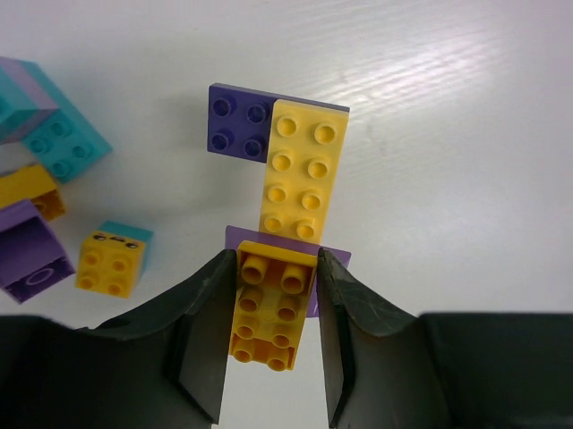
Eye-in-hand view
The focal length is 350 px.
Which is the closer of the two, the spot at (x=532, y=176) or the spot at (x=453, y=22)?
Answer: spot at (x=453, y=22)
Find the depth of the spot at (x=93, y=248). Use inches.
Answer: 7.8
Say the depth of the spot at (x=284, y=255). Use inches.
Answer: 5.4
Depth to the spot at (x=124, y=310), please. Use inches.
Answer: 10.1
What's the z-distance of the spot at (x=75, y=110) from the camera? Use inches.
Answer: 8.2
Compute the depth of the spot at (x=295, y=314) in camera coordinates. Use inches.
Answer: 5.9
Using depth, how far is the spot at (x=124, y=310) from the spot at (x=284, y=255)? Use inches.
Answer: 7.0
